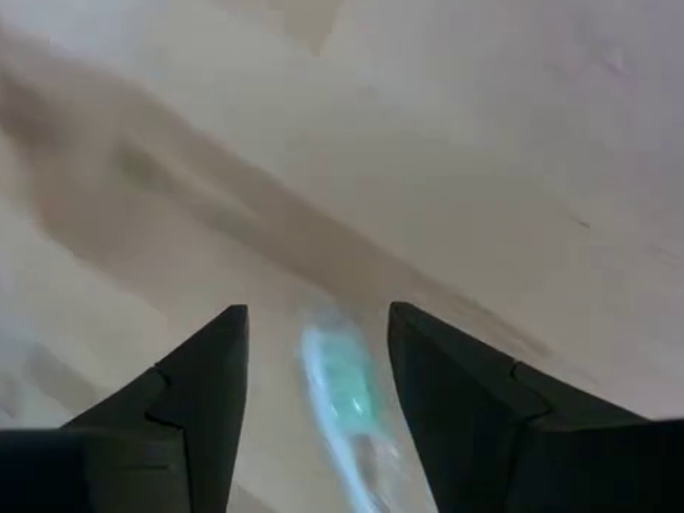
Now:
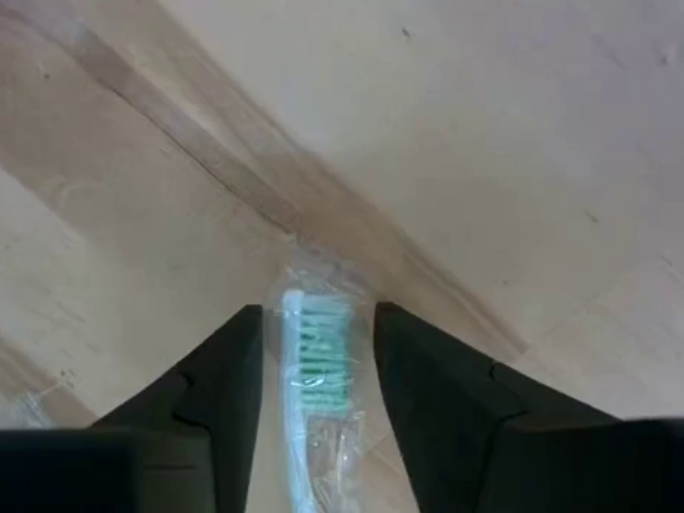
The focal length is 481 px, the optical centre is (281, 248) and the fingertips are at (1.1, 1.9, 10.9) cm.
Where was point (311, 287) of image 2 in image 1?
[327, 322]
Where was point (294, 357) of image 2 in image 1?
[322, 389]
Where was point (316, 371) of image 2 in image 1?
[345, 398]
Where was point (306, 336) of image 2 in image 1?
[330, 368]
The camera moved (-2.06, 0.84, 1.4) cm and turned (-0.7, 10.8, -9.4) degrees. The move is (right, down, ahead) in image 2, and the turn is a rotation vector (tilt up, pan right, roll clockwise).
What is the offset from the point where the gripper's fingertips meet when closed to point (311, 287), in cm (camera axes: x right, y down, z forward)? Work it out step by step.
In image 1: (327, 322)
Lens distortion: small
Corrected for the turn = (327, 322) rotated by (0.7, -10.8, 9.4) degrees = (224, 315)
Shift in x = 224 - 311 = -87 px
Pixels from centre = 224 - 281 = -57 px
Depth = (focal length * move right - pixels from centre * move ahead) / shift = (481 * (-2.06) - (-57) * 1.4) / (-87) = (-990.86 - (-79.8)) / (-87) = -911.06 / (-87) = 10.5 cm
Right of the camera = (x - centre x) * depth / focal length = (311 - 281) * 10.5 / 481 = 0.7 cm
Down from the camera = (y - centre y) * depth / focal length = (287 - 248) * 10.5 / 481 = 0.9 cm
Offset = (right, down, depth) - fingertips = (0.7, 0.9, 10.5) - (1.1, 1.9, 10.9) = (-0.4, -1.0, -0.4) cm
Would closing now pinch that exact spot? maybe
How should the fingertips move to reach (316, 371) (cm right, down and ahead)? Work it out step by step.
In image 1: (345, 398)
Lens distortion: small
Corrected for the turn = (345, 398) rotated by (0.7, -10.8, 9.4) degrees = (230, 392)
Shift in x = 230 - 316 = -86 px
Pixels from centre = 230 - 281 = -51 px
Depth = (focal length * move right - pixels from centre * move ahead) / shift = (481 * (-2.06) - (-51) * 1.4) / (-86) = (-990.86 - (-71.4)) / (-86) = -919.46 / (-86) = 10.7 cm
Right of the camera = (x - centre x) * depth / focal length = (316 - 281) * 10.7 / 481 = 0.8 cm
Down from the camera = (y - centre y) * depth / focal length = (371 - 248) * 10.7 / 481 = 2.7 cm
Offset = (right, down, depth) - fingertips = (0.8, 2.7, 10.7) - (1.1, 1.9, 10.9) = (-0.3, 0.8, -0.2) cm
Would closing now pinch that exact spot? yes
